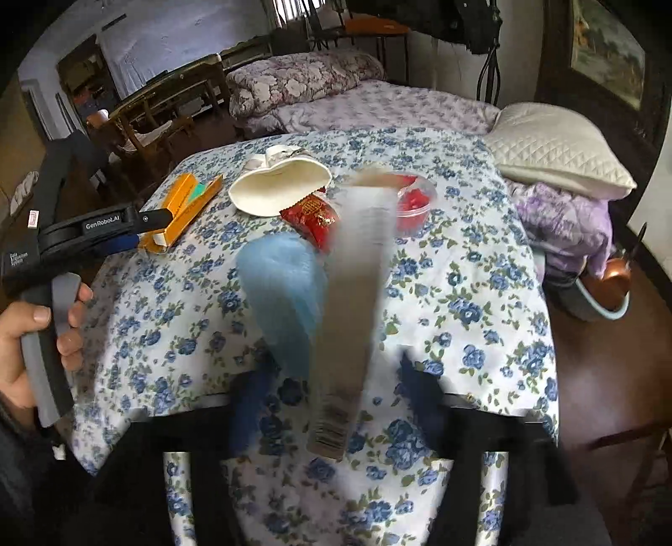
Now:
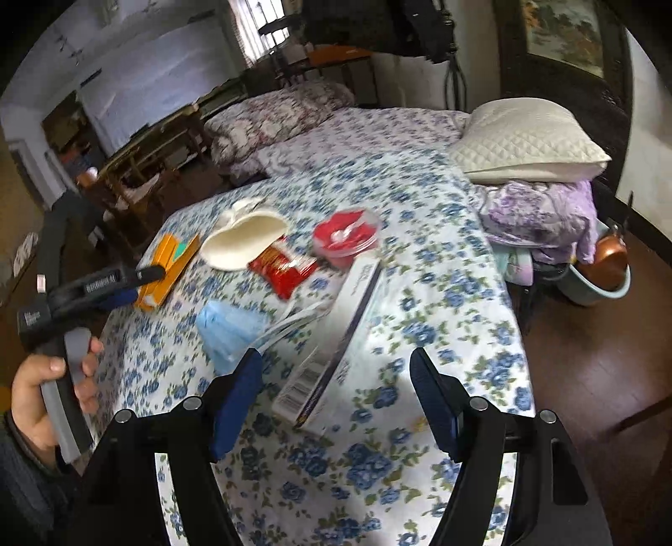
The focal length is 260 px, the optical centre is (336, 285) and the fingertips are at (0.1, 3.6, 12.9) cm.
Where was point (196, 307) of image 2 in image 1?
[213, 252]
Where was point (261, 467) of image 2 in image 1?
[285, 441]
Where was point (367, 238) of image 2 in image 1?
[422, 205]
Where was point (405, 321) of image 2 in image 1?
[452, 295]
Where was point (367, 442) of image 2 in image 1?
[409, 418]
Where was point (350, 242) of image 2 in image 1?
[404, 206]
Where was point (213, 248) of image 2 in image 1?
[241, 190]
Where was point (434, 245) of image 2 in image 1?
[480, 225]
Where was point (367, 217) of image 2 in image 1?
[421, 184]
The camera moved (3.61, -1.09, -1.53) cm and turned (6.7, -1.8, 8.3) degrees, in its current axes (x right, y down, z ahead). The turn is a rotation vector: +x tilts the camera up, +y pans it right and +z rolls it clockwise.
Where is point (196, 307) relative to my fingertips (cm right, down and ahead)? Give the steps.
In image 1: (213, 252)
Lens distortion: too large to triangulate
Estimated depth ≈ 23.6 cm
Right of the camera ≈ -14.3 cm
Down from the camera ≈ 2.2 cm
From the fingertips = (right, down, depth) − fingertips = (-14.3, 2.2, 23.6) − (0.1, 3.6, 12.9) = (-14.4, -1.4, 10.7) cm
If I closed now, would that point be between the fingertips? no
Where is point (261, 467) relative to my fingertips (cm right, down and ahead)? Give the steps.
In image 1: (285, 441)
Lens distortion: too large to triangulate
Estimated depth ≈ 12.9 cm
Right of the camera ≈ -4.7 cm
Down from the camera ≈ 11.4 cm
From the fingertips = (right, down, depth) − fingertips = (-4.7, 11.4, 12.9) − (0.1, 3.6, 12.9) = (-4.8, 7.8, 0.0) cm
If I closed now, would that point be between the fingertips? no
